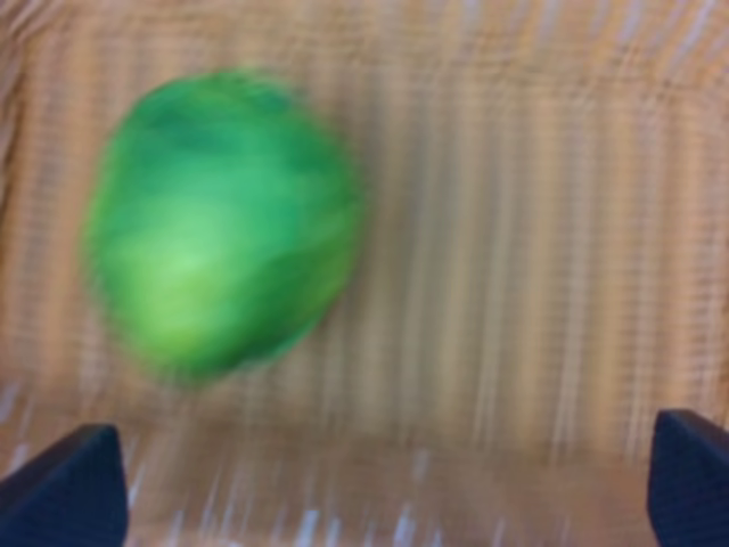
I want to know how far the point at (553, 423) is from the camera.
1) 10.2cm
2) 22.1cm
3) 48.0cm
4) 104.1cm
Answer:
2)
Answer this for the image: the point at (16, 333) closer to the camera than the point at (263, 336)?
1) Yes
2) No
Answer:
2)
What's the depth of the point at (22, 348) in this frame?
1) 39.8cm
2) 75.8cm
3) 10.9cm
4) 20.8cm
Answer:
4)
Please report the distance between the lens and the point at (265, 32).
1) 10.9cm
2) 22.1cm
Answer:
2)
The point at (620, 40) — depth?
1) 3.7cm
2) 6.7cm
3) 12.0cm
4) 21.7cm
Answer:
4)
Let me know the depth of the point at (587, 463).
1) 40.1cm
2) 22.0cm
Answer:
2)
